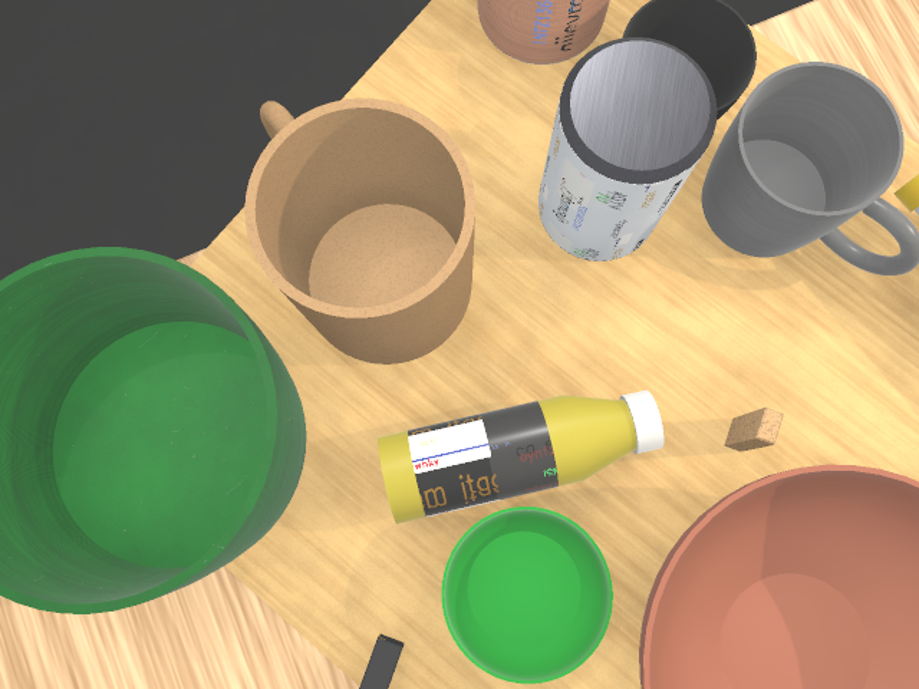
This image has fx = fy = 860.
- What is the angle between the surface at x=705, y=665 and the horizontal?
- 30 degrees
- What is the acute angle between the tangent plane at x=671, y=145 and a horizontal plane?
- 0 degrees
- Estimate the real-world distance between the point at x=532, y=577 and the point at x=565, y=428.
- 3.2 inches
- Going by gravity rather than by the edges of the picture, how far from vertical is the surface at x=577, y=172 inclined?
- 0 degrees
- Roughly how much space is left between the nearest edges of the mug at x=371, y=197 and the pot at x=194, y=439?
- 0.7 inches
